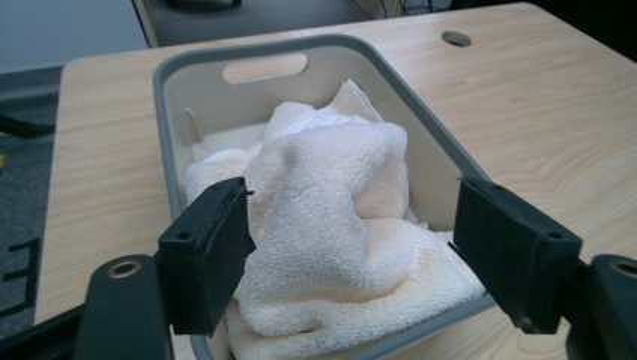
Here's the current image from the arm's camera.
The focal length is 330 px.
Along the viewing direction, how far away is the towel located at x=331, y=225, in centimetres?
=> The depth is 15.5 cm.
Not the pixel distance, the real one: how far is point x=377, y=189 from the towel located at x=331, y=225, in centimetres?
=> Roughly 7.3 cm in a straight line.
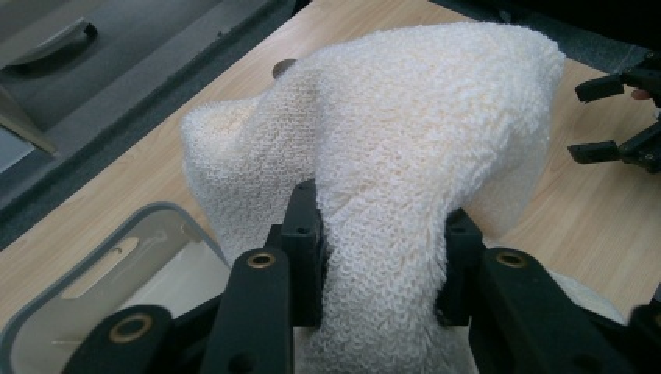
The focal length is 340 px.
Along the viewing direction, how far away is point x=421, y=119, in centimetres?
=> The depth is 8.7 cm.
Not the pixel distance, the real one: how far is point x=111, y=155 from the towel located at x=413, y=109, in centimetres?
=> Roughly 149.9 cm in a straight line.
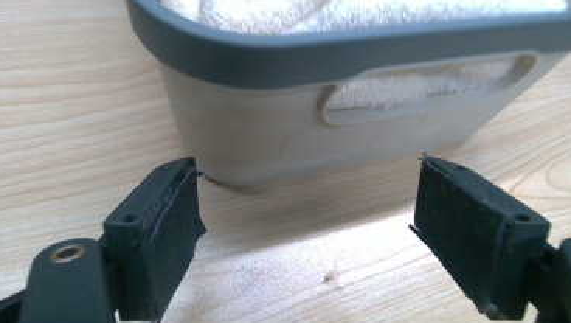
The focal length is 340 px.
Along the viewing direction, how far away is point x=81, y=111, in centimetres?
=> The depth is 17.1 cm.
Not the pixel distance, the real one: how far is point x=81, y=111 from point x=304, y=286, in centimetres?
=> Roughly 14.3 cm in a straight line.
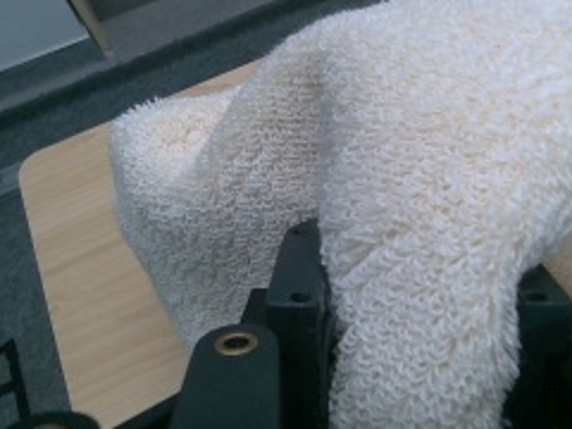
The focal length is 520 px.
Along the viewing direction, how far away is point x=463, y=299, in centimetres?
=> The depth is 7.4 cm.
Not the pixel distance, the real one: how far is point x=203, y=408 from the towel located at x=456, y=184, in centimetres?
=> Roughly 5.1 cm in a straight line.
